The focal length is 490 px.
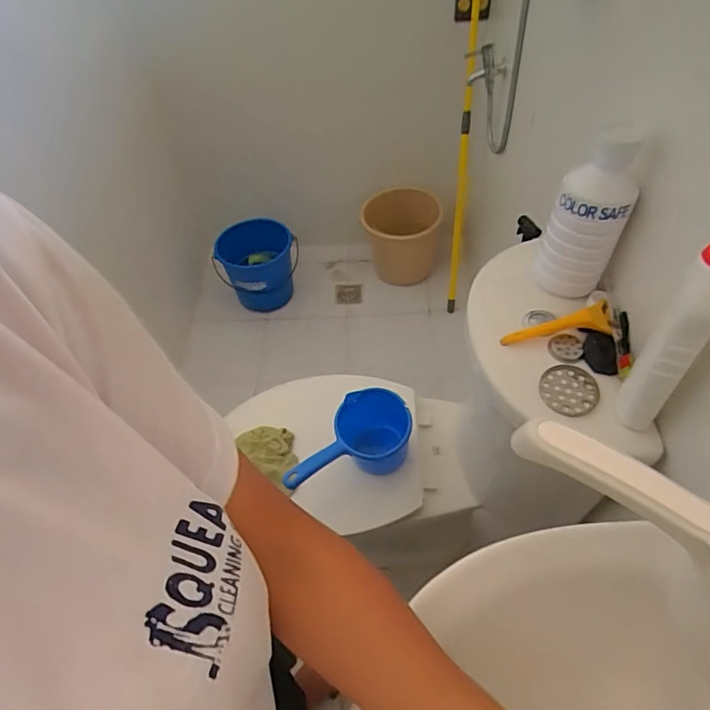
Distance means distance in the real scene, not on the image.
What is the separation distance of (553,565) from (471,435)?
608mm

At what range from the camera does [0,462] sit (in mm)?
168

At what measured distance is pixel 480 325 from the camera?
768 mm

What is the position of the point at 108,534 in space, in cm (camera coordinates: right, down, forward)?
(-9.6, 7.0, 19.0)

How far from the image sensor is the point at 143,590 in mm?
200

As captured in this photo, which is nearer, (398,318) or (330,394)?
(330,394)

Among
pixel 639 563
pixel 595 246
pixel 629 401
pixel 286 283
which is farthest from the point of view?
pixel 286 283

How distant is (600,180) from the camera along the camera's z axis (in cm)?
62.5

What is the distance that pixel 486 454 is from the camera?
3.200 feet

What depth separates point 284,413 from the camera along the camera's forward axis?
45.97 inches

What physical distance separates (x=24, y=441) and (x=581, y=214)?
2.108ft

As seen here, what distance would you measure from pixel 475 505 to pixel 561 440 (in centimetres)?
65.9

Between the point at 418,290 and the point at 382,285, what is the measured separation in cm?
15.7

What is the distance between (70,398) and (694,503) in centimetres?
33.9

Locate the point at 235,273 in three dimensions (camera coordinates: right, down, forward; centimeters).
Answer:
(-40.9, -27.7, 167.5)

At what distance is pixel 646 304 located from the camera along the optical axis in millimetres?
735

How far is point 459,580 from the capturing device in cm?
41.2

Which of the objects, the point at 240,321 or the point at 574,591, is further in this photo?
the point at 240,321

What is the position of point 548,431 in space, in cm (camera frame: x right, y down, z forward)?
(12.3, 4.9, 31.3)

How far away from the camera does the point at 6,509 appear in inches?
6.53

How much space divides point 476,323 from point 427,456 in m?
0.362

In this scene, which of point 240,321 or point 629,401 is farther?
point 240,321

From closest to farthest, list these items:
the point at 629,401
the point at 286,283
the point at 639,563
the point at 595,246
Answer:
the point at 639,563 < the point at 629,401 < the point at 595,246 < the point at 286,283
